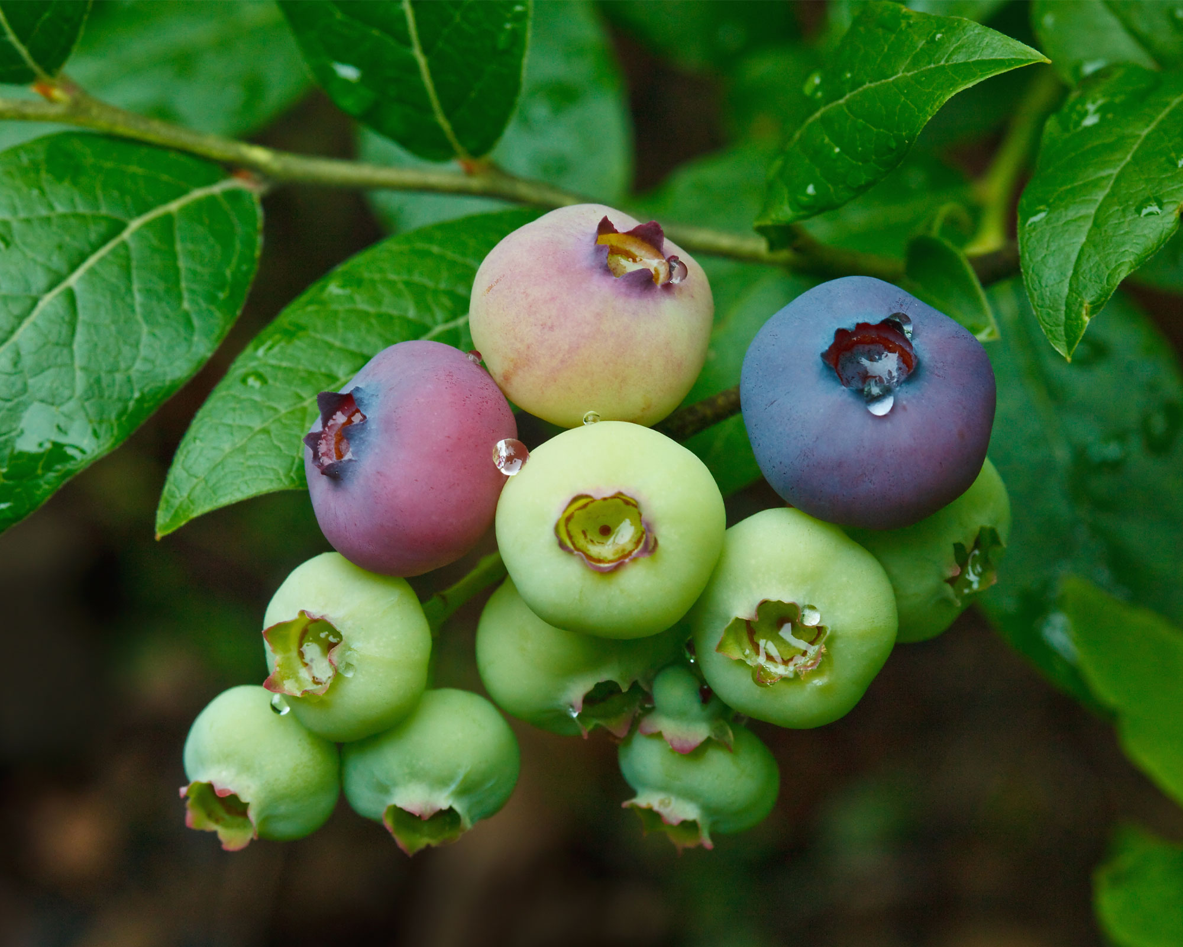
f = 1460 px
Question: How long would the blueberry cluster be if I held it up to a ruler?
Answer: Somewhere around 50mm.

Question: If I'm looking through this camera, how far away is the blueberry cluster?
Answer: Estimated at 79mm.

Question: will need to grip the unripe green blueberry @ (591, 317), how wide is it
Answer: About 13mm.

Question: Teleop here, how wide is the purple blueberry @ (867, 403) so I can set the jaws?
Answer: Around 14mm across.

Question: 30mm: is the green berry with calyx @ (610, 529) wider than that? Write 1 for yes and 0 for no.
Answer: 0

